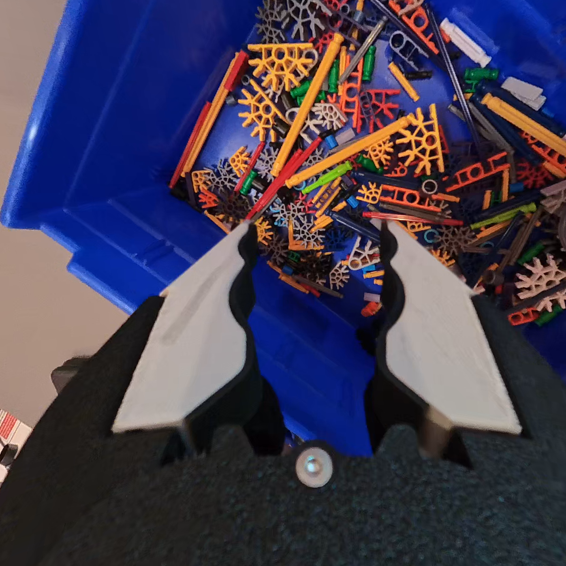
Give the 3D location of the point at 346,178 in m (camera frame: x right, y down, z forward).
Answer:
(0.042, -0.069, 0.200)

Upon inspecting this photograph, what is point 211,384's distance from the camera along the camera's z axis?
7.2 centimetres

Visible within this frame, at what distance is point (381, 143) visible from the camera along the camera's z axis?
0.603 feet

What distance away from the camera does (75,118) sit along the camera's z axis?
0.469 feet

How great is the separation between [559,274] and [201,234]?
0.231 metres

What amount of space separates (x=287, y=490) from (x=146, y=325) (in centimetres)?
5.4

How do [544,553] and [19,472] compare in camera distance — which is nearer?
[544,553]

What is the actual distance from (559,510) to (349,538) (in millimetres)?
33

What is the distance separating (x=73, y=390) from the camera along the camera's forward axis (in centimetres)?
7.4

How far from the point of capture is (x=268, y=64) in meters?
0.181

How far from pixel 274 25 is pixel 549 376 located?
0.211 meters

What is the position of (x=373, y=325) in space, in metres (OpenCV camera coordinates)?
(0.068, 0.029, 0.237)

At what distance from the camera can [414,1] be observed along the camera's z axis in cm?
14.9

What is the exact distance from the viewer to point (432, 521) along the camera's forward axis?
1.81 inches

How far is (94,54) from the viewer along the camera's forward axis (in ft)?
0.421

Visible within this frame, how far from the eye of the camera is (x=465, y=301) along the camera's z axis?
8.5 centimetres

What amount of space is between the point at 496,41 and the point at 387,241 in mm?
126

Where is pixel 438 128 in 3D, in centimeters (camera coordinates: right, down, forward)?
(9.2, -9.2, 17.4)
